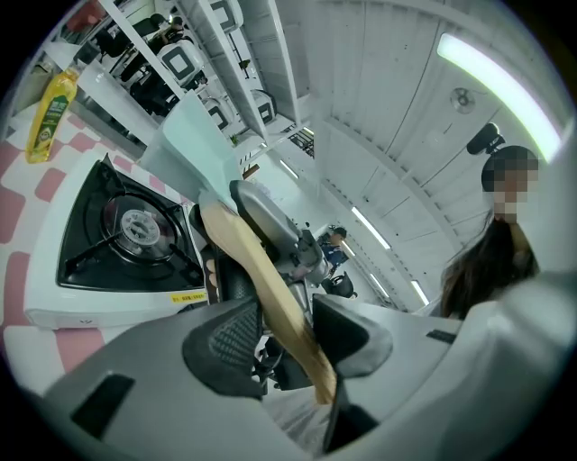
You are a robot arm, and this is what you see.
Find the depth of the spot at (x=325, y=149). Measure in feet. -> 9.2 feet
distance from camera to the spot at (x=319, y=210) (feet)? -> 15.4 feet
Find the depth of the spot at (x=380, y=299). Measure in feet. -> 14.3 feet
